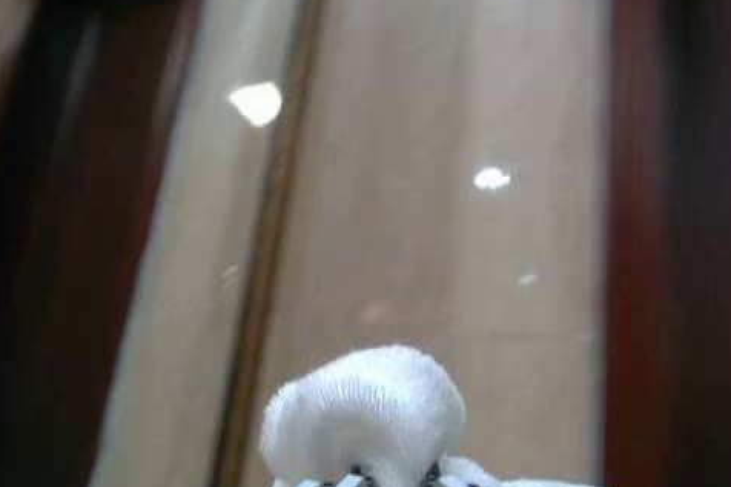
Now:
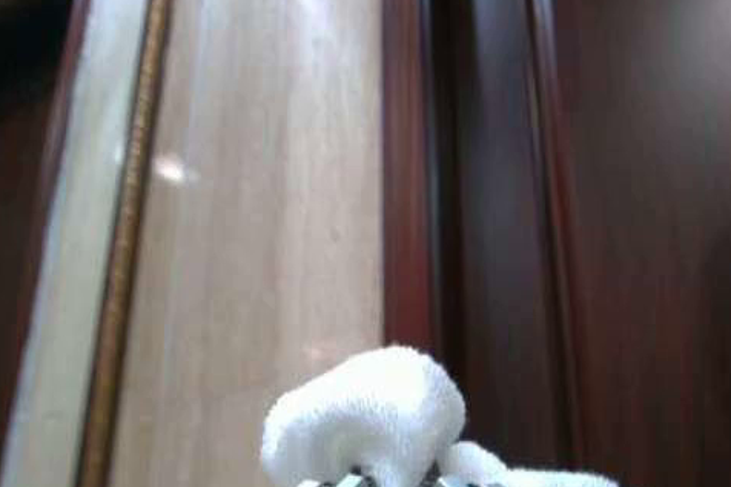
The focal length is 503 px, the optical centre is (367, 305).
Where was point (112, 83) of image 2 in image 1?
out of view
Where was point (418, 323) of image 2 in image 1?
[663, 283]
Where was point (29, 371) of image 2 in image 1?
[151, 274]
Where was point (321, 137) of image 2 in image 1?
[517, 57]
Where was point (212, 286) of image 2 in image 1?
[371, 210]
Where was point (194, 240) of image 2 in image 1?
[349, 157]
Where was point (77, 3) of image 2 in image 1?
out of view
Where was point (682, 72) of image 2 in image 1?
out of view
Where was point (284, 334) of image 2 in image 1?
[464, 275]
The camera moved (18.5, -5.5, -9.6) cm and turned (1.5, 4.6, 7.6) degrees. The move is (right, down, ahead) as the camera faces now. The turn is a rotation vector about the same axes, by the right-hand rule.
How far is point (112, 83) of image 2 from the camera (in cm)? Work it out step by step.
Match in image 1: out of view, so can't triangulate
Depth by eye ≈ 104.6 cm
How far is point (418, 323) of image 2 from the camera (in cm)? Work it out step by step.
Match in image 1: (663, 283)
Lens distortion: small
With the camera's turn undone = (663, 283) rotated by (-1.5, -4.6, -7.6) degrees = (606, 262)
Shift in x = 606 − 418 = 188 px
Pixels from centre = 606 − 367 = 239 px
Depth = (focal length × move right − pixels from centre × move ahead) / shift = (503 × 18.5 − 239 × (-9.6)) / 188 = (9305.5 − (-2294.4)) / 188 = 11599.9 / 188 = 61.7 cm
